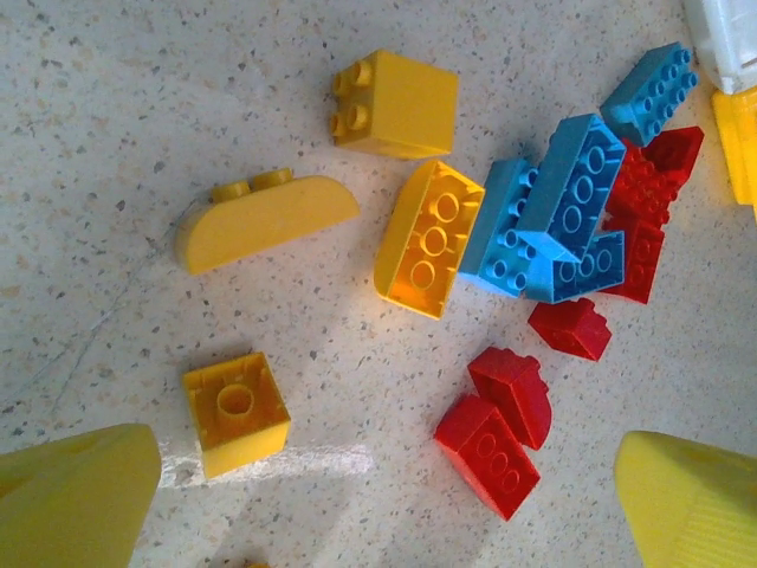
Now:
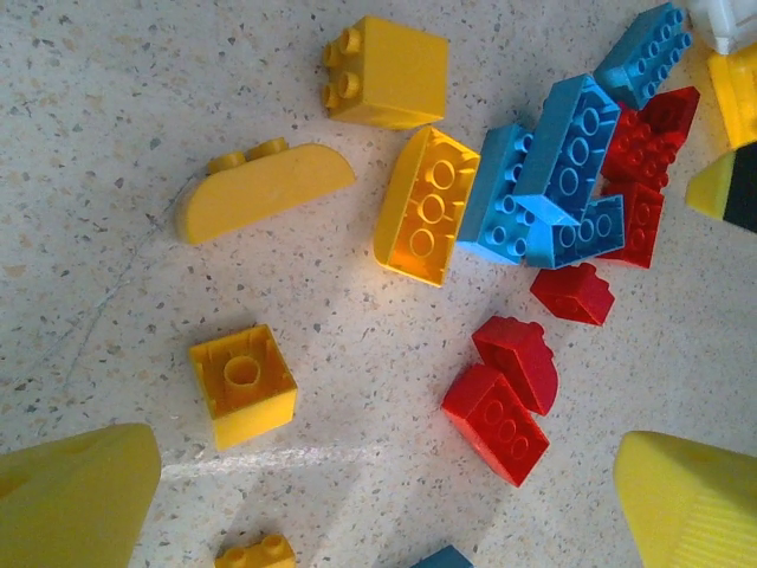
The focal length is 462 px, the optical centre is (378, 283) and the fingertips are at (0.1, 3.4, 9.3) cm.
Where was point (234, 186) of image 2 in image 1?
[237, 216]
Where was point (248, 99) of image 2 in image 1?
[256, 125]
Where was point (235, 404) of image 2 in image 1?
[227, 434]
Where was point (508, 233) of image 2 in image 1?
[508, 267]
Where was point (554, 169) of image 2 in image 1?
[558, 207]
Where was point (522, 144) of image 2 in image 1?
[526, 179]
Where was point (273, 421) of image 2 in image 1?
[264, 451]
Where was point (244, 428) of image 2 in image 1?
[234, 457]
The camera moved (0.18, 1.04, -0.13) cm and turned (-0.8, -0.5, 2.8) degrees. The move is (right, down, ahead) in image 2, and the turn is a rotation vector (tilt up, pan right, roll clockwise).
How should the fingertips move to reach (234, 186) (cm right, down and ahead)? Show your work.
In image 1: (237, 216)
Lens distortion: small
With the camera's turn undone = (237, 216) rotated by (0.8, 0.5, -2.8) degrees = (238, 216)
Disparity in y = 216 - 186 = 30 px
Pixels from centre = 216 - 283 = -67 px
Depth = (focal length · move down - pixels from centre · move ahead) / disparity = (462 · 1.04 - (-67) · (-0.13)) / 30 = (480.48 - 8.71) / 30 = 471.77 / 30 = 15.7 cm
Right of the camera = (x - centre x) · depth / focal length = (234 - 378) · 15.7 / 462 = -4.9 cm
Down from the camera = (y - centre y) · depth / focal length = (186 - 283) · 15.7 / 462 = -3.3 cm
From the fingertips = (right, down, depth) - fingertips = (-4.9, -3.3, 15.7) - (0.1, 3.4, 9.3) = (-5.0, -6.7, 6.4) cm
Between the fingers? no
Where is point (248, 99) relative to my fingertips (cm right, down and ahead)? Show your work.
In image 1: (256, 125)
Lens distortion: small
With the camera's turn undone = (256, 125) rotated by (0.8, 0.5, -2.8) degrees = (252, 124)
Disparity in y = 124 - 99 = 25 px
Pixels from centre = 124 - 283 = -159 px
Depth = (focal length · move down - pixels from centre · move ahead) / disparity = (462 · 1.04 - (-159) · (-0.13)) / 25 = (480.48 - 20.67) / 25 = 459.81 / 25 = 18.4 cm
Right of the camera = (x - centre x) · depth / focal length = (248 - 378) · 18.4 / 462 = -5.2 cm
Down from the camera = (y - centre y) · depth / focal length = (99 - 283) · 18.4 / 462 = -7.3 cm
From the fingertips = (right, down, depth) - fingertips = (-5.2, -7.3, 18.4) - (0.1, 3.4, 9.3) = (-5.3, -10.7, 9.1) cm
Between the fingers? no
